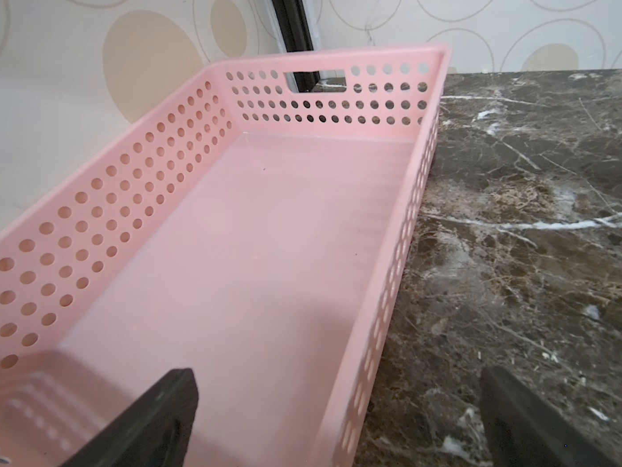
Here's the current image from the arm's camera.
How far away from the fingertips is the pink basket at [97, 223]?
a) 0.231 metres
b) 0.499 metres
c) 0.340 metres
Answer:
a)
